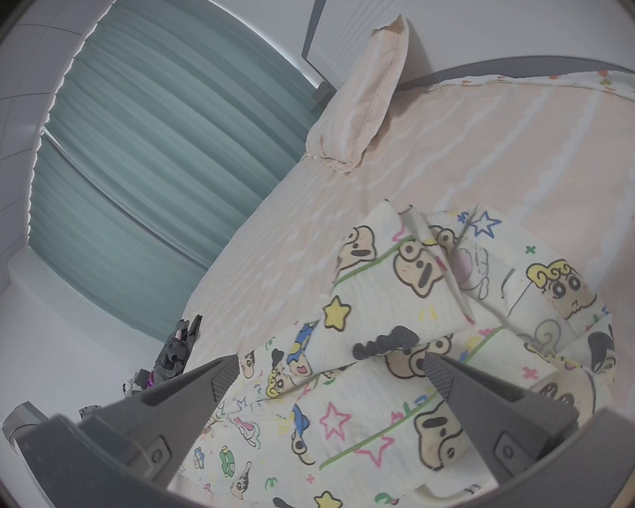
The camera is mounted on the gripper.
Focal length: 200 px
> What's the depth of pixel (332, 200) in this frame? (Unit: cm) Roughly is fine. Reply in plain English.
Its depth is about 39 centimeters.
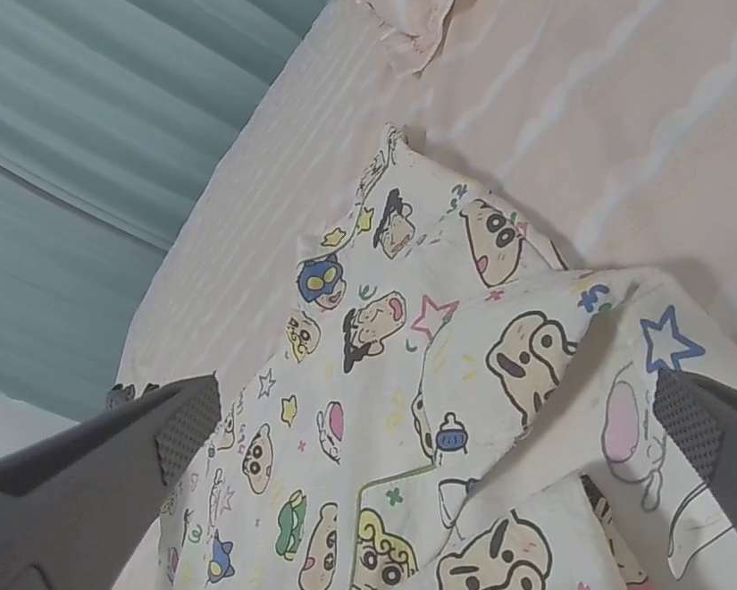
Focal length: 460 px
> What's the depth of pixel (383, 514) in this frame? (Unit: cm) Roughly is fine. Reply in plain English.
Its depth is about 22 centimeters.
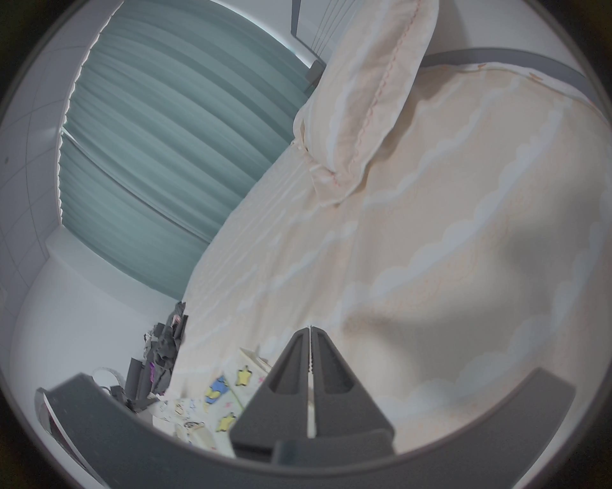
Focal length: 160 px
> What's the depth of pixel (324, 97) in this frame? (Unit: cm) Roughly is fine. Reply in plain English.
Its depth is about 18 centimeters.
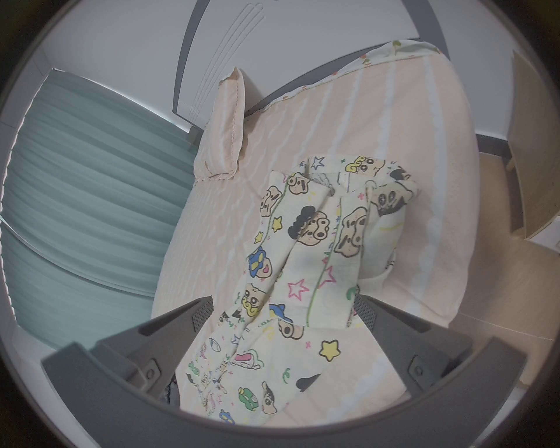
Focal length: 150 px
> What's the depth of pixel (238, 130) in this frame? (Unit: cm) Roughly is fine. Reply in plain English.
Its depth is about 49 centimeters.
